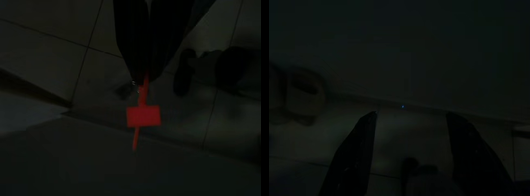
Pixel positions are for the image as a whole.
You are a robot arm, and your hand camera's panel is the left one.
the point at <208, 31> observed depth: 665 millimeters
farthest of the point at <75, 103> and the tag at <143, 116>: the point at <75, 103>
camera range gap the point at <112, 57> over the point at <144, 85>: 558 millimeters
the tag at <143, 116> to the point at <112, 57> straight line: 583 millimeters
